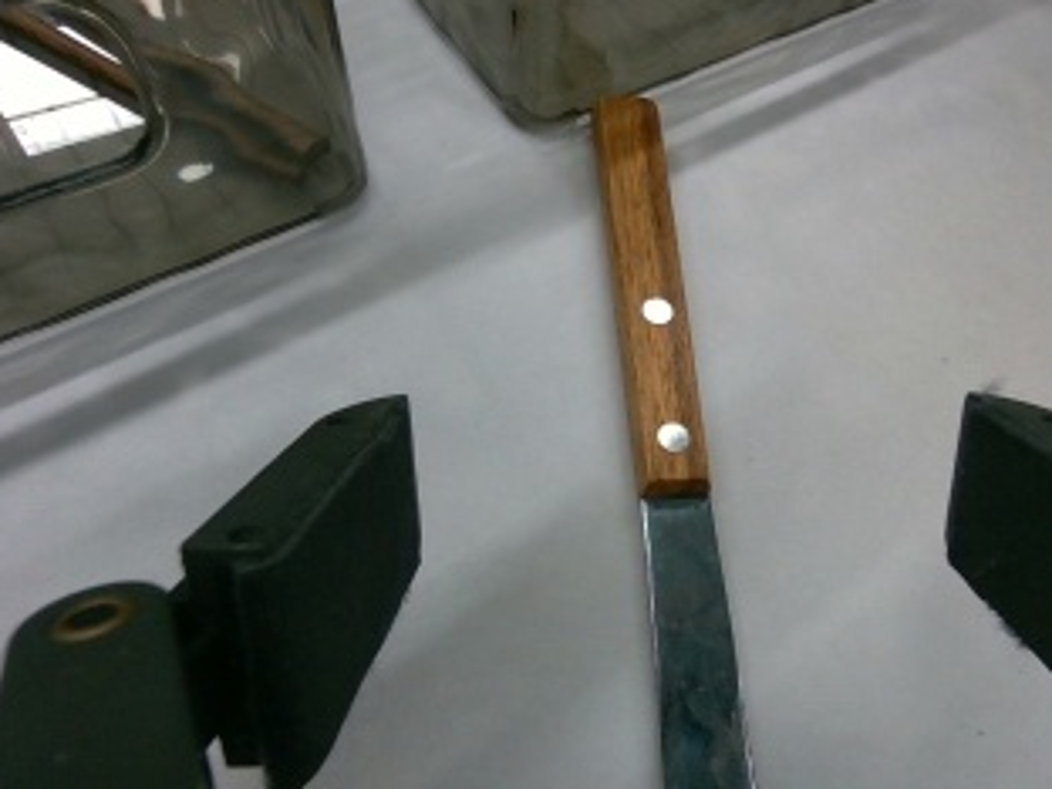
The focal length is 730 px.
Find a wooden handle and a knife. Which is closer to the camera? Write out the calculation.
Wooden handle: pixel (655, 328), depth ≈ 14.4 cm
Knife: pixel (692, 649), depth ≈ 12.2 cm
Depths: 12.2 < 14.4
Closer to the camera: knife
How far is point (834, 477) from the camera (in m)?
0.15
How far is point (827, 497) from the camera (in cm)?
14.3
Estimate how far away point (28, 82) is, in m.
0.10
